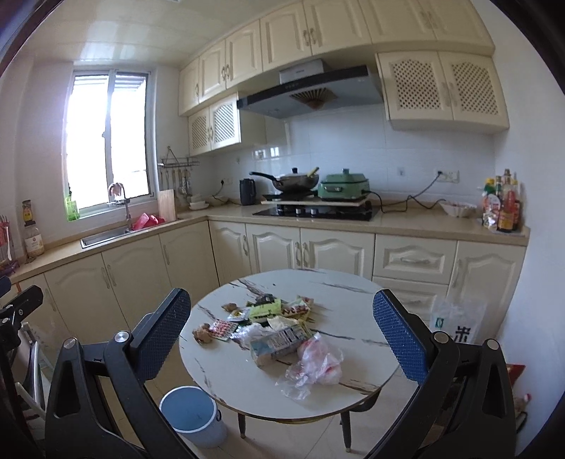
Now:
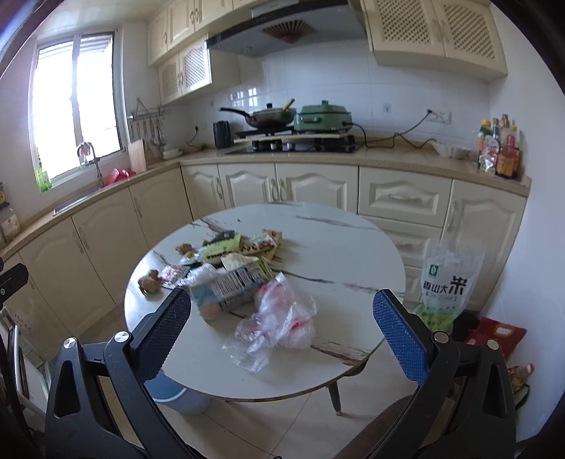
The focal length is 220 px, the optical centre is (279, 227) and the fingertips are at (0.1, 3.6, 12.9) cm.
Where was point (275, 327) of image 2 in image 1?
[315, 370]
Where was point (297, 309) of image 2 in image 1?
[330, 357]
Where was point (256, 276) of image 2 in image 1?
[299, 335]
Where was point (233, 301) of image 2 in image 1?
[281, 352]
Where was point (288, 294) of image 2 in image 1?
[323, 347]
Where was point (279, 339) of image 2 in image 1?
[318, 378]
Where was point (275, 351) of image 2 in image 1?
[314, 386]
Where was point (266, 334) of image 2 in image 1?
[308, 375]
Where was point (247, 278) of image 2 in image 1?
[293, 336]
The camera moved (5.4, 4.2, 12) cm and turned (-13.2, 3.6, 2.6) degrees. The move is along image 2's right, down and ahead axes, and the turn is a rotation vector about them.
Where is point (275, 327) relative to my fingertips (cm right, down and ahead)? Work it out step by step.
In image 1: (315, 370)
Lens distortion: too large to triangulate
Depth ≈ 25.8 cm
Right of the camera ≈ -0.5 cm
Down from the camera ≈ 12.7 cm
Offset = (right, down, depth) − fingertips = (-0.5, 12.7, 25.8) − (0.1, 3.6, 12.9) = (-0.6, 9.1, 12.9) cm
Would closing now pinch that exact spot? no
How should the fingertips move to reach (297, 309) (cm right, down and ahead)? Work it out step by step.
In image 1: (330, 357)
Lens distortion: too large to triangulate
Depth ≈ 26.4 cm
Right of the camera ≈ 2.2 cm
Down from the camera ≈ 10.3 cm
Offset = (right, down, depth) − fingertips = (2.2, 10.3, 26.4) − (0.1, 3.6, 12.9) = (2.1, 6.7, 13.5) cm
Would closing now pinch that exact spot? no
